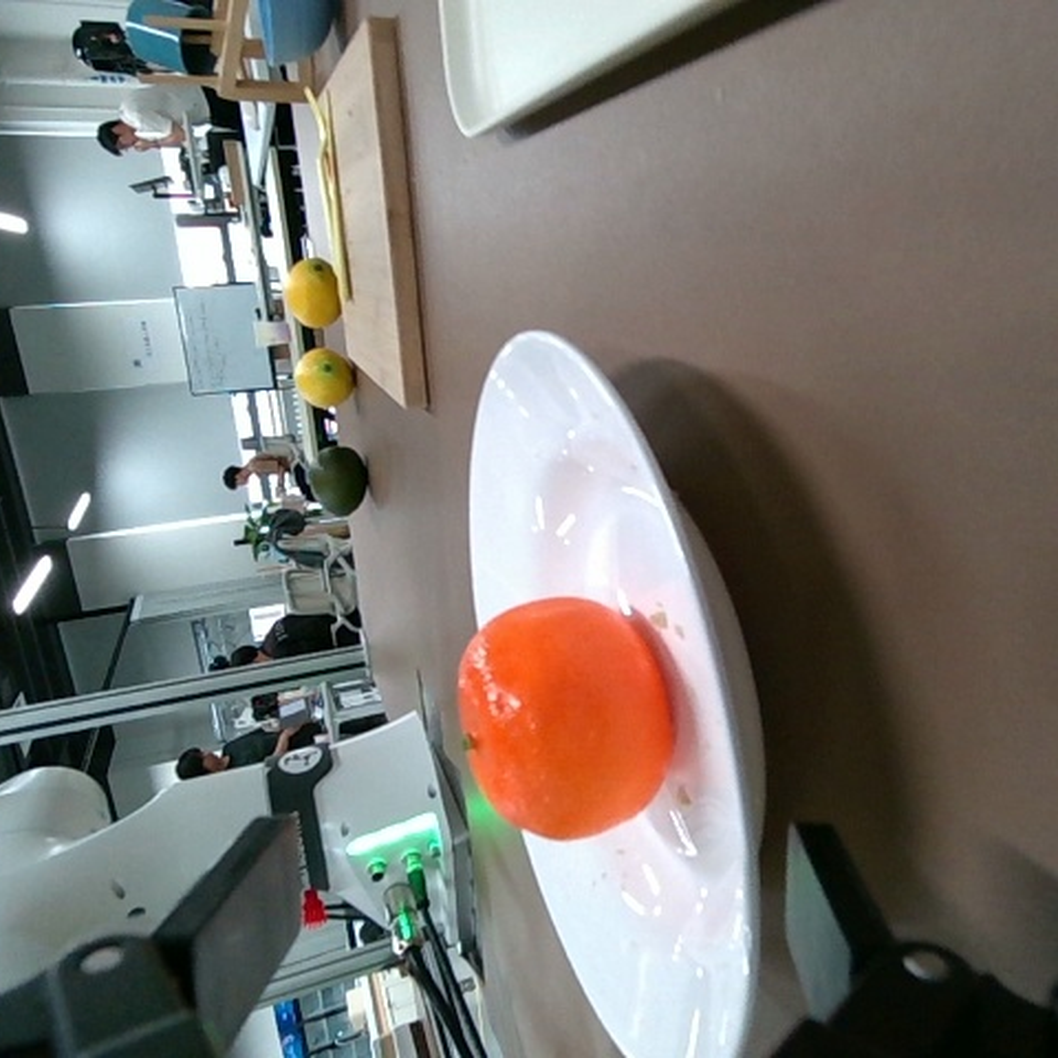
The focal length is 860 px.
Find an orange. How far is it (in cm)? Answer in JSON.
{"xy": [565, 706], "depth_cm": 23.2}
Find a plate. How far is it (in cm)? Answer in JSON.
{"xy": [574, 512], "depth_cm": 29.0}
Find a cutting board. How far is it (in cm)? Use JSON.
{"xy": [364, 87], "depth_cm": 54.8}
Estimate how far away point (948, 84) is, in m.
0.136
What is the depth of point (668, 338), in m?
0.239
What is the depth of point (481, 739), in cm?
24.7
